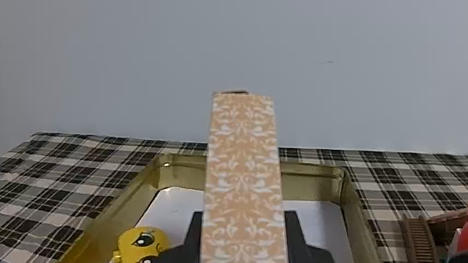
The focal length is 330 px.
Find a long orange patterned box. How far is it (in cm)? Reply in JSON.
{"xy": [243, 196], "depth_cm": 10.2}
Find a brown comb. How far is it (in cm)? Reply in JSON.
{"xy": [420, 247], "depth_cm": 24.6}
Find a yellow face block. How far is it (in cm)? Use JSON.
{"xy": [139, 250], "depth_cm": 20.9}
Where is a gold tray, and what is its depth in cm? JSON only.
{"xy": [355, 209], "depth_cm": 26.1}
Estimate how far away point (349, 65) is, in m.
0.468
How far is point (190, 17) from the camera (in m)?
0.462
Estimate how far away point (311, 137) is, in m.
0.508
